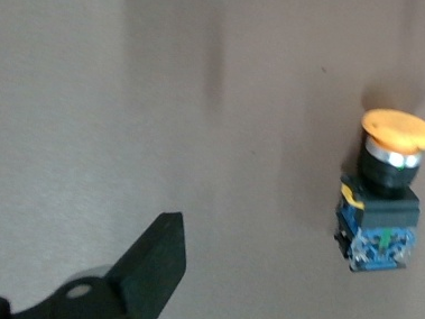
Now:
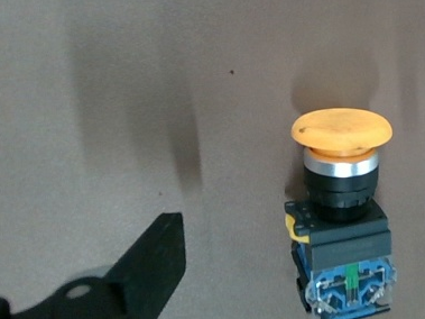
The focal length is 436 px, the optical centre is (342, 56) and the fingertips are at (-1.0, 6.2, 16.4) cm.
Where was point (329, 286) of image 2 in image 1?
[368, 242]
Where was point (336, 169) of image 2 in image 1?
[391, 157]
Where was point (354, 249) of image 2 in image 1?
[391, 218]
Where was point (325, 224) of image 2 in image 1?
[373, 196]
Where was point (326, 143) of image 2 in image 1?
[392, 138]
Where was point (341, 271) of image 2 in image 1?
[379, 232]
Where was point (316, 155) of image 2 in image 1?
[378, 144]
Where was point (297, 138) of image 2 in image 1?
[368, 129]
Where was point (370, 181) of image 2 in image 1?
[412, 171]
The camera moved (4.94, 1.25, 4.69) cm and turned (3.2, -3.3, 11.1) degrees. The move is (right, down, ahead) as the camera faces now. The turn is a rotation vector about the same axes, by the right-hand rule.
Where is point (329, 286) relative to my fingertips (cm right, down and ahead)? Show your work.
In image 1: (368, 242)
Lens distortion: small
Corrected for the turn = (368, 242) rotated by (-3.2, 3.3, -11.1) degrees = (433, 262)
Parallax in x = 433 − 329 = 104 px
Pixels from centre = 433 − 342 = 91 px
Depth = (focal length × move right − pixels from centre × move ahead) ÷ parallax = (436 × 4.94 − 91 × 4.69) ÷ 104 = (2153.84 − 426.79) ÷ 104 = 1727.05 ÷ 104 = 16.6 cm
Right of the camera = (x − centre x) × depth ÷ focal length = (329 − 342) × 16.6 ÷ 436 = -0.5 cm
Down from the camera = (y − centre y) × depth ÷ focal length = (286 − 56) × 16.6 ÷ 436 = 8.8 cm
From the fingertips = (right, down, depth) − fingertips = (-0.5, 8.8, 16.6) − (-1.0, 6.2, 16.4) = (0.5, 2.6, 0.2) cm
Is that point where the fingertips would close? no
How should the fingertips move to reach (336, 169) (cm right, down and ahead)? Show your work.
In image 1: (391, 157)
Lens distortion: small
Corrected for the turn = (391, 157) rotated by (-3.2, 3.3, -11.1) degrees = (439, 170)
Parallax in x = 439 − 336 = 103 px
Pixels from centre = 439 − 342 = 97 px
Depth = (focal length × move right − pixels from centre × move ahead) ÷ parallax = (436 × 4.94 − 97 × 4.69) ÷ 103 = (2153.84 − 454.93) ÷ 103 = 1698.91 ÷ 103 = 16.5 cm
Right of the camera = (x − centre x) × depth ÷ focal length = (336 − 342) × 16.5 ÷ 436 = -0.2 cm
Down from the camera = (y − centre y) × depth ÷ focal length = (169 − 56) × 16.5 ÷ 436 = 4.3 cm
From the fingertips = (right, down, depth) − fingertips = (-0.2, 4.3, 16.5) − (-1.0, 6.2, 16.4) = (0.8, -1.9, 0.1) cm
Is that point where the fingertips would close? no
